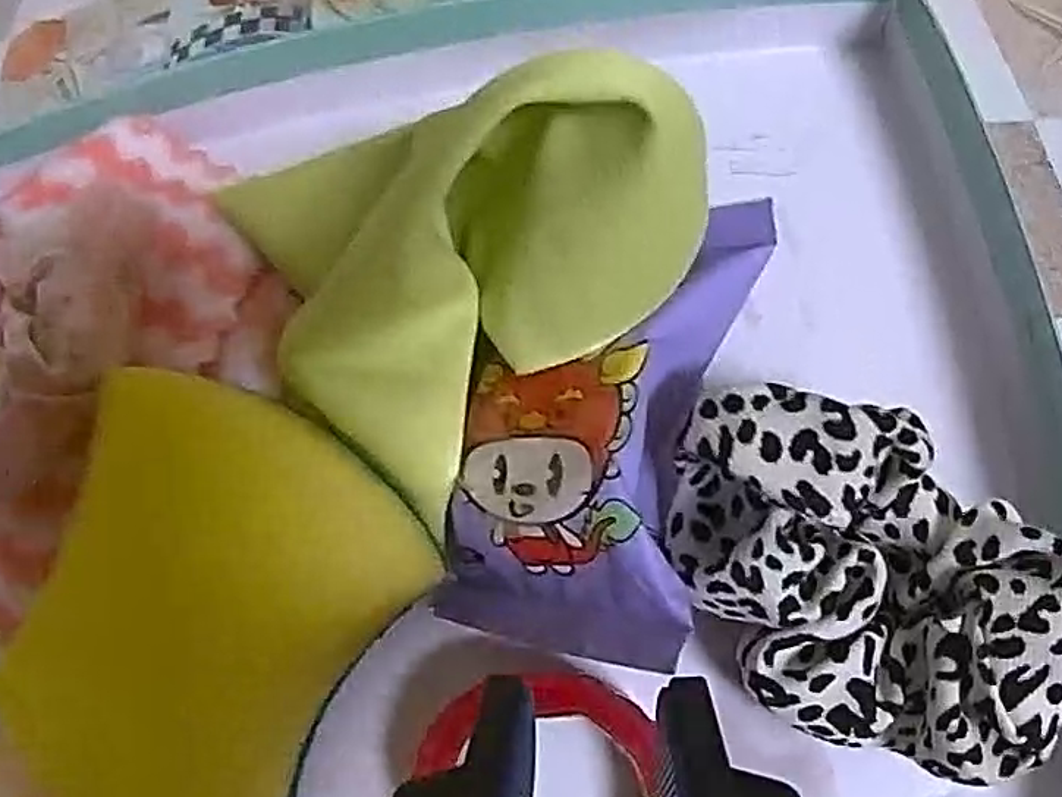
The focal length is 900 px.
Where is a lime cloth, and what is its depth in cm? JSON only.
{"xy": [539, 209], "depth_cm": 14.7}
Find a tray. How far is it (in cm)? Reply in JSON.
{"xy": [898, 288], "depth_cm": 20.5}
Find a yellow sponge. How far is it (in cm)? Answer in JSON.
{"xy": [238, 559], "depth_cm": 15.2}
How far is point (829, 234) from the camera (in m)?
0.211
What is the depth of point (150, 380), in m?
0.158
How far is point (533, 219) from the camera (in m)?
0.149
